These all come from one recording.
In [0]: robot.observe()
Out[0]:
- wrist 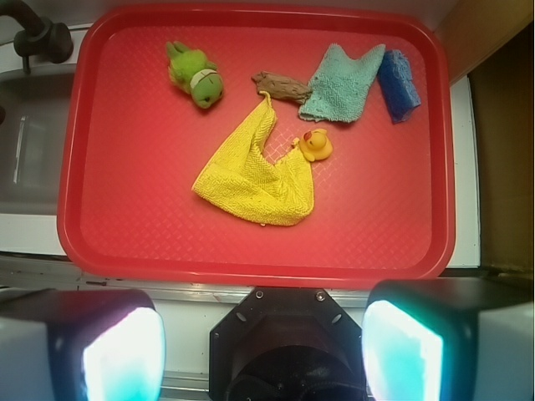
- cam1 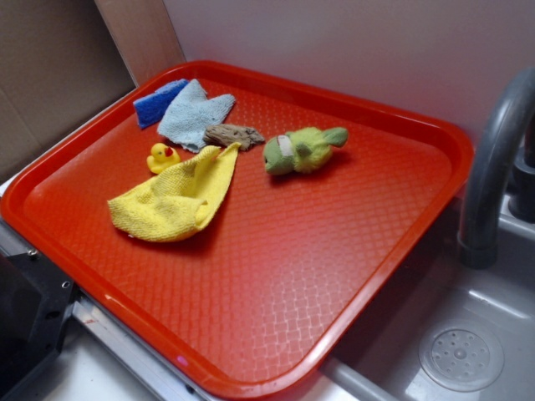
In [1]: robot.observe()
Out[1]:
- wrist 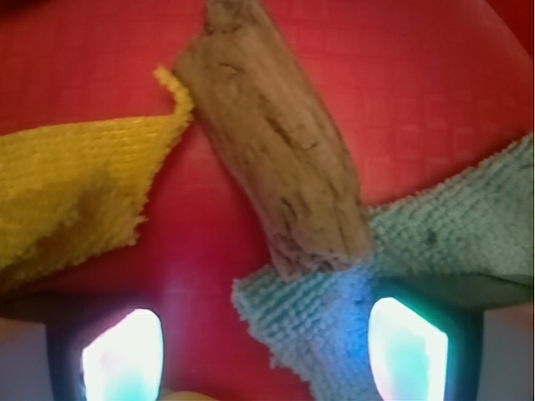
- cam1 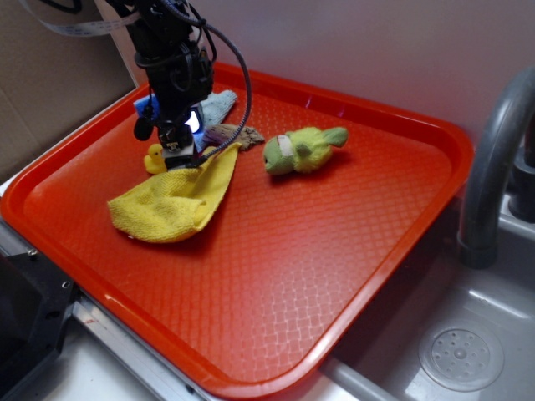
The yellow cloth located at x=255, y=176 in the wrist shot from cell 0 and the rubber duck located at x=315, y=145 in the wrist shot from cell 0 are 7 cm apart.
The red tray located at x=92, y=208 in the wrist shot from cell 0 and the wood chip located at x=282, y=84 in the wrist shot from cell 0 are 25 cm apart.
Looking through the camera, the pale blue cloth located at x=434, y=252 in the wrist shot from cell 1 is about 6 cm away.
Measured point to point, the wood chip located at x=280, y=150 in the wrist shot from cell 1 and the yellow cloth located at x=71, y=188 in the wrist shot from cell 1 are 5 cm apart.
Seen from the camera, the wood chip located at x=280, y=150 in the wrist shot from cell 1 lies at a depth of 5 cm.
